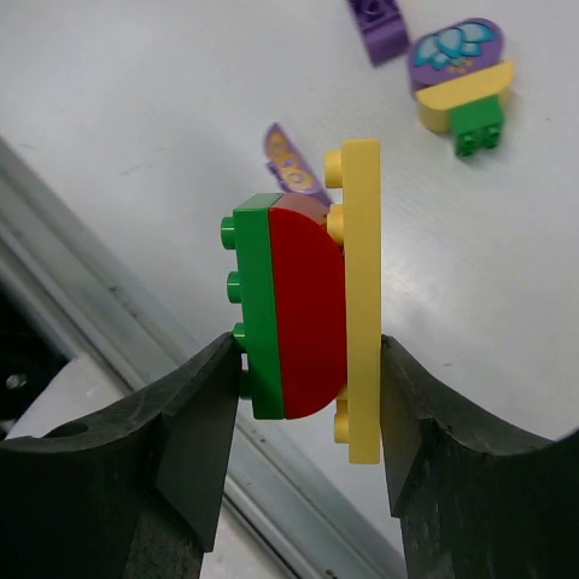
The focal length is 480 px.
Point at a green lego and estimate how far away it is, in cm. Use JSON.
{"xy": [478, 121], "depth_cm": 29.8}
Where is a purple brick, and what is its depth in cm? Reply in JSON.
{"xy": [379, 18], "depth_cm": 34.2}
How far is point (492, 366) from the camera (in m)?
0.301
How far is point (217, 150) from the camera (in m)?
0.374
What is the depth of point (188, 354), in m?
0.353
